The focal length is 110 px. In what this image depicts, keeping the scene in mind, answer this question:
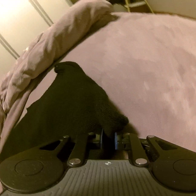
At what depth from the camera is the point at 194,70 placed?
12.9 centimetres

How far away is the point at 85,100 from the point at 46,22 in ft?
6.377

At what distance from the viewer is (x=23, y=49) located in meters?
1.467

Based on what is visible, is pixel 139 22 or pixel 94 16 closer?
pixel 139 22

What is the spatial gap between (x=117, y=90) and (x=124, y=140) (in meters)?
0.113

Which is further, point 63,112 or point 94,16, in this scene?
point 94,16

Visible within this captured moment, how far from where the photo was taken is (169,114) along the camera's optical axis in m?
0.122

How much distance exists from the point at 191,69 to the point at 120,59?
0.151m

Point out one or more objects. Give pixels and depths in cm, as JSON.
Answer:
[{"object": "sweater", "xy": [76, 108], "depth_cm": 16.4}]

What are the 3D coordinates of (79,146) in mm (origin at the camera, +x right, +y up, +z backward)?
(-14, -34, -75)

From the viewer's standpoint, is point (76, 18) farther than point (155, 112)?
Yes

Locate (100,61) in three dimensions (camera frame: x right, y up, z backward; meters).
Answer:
(0.006, 0.092, -0.273)

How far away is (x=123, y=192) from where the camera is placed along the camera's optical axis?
34 mm

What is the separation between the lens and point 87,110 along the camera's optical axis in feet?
0.508

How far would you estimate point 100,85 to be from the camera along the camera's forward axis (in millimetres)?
221

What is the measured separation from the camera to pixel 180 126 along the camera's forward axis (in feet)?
0.345

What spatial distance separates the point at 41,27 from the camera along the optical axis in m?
1.416

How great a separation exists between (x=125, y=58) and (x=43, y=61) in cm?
36.4
